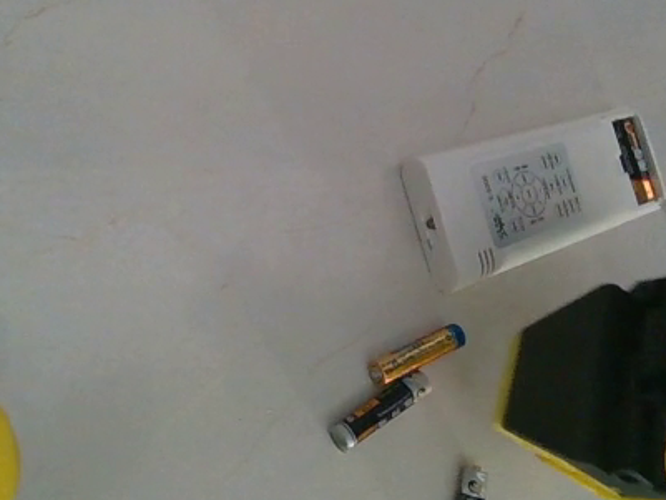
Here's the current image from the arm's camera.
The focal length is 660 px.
> Would you say the white remote control at pixel x=537, y=198 or pixel x=244, y=374 is farther from the camera?
The white remote control at pixel x=537, y=198
> Can you see whether pixel x=324, y=424 or pixel x=15, y=45 is farther from the camera?
Pixel x=324, y=424
> How far into the scene is pixel x=563, y=50, counting from the camera, in cm?
33.0 centimetres
> Tell me whether pixel x=475, y=351 is closer to the camera than pixel x=85, y=53.
No
